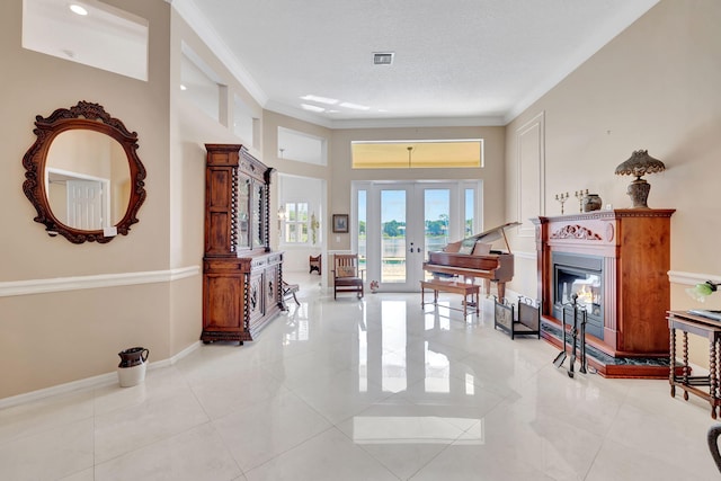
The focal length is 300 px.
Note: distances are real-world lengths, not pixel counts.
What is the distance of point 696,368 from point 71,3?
6.65m

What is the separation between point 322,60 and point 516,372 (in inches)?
179

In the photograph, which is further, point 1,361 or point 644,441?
point 1,361

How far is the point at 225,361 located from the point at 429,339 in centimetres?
237

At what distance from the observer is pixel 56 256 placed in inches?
97.6

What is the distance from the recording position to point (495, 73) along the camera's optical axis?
457 centimetres

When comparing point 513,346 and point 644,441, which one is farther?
point 513,346

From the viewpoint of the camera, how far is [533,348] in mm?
3467

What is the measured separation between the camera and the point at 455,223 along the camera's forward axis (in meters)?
6.50

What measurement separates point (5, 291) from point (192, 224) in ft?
4.92

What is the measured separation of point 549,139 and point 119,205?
5.82m

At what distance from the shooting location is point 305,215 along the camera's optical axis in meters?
10.7

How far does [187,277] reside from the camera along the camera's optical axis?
130 inches

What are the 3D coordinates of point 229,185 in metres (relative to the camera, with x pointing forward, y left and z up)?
(3.67, 1.62, 0.68)

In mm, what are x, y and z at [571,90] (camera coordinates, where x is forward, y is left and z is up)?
(4238, -3015, 2139)

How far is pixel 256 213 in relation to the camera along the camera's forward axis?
14.8 ft

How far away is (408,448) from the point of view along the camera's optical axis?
1.82 metres

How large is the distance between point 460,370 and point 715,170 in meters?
2.76

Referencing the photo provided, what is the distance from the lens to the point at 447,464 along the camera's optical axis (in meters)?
1.69

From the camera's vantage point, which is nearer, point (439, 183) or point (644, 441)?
point (644, 441)

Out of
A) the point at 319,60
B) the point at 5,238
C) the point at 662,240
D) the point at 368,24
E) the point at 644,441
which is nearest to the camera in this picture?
the point at 644,441

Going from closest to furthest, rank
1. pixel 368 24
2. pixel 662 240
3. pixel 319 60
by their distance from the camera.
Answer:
pixel 662 240 < pixel 368 24 < pixel 319 60

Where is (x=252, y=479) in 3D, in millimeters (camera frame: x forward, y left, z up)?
(1593, 577, -1281)
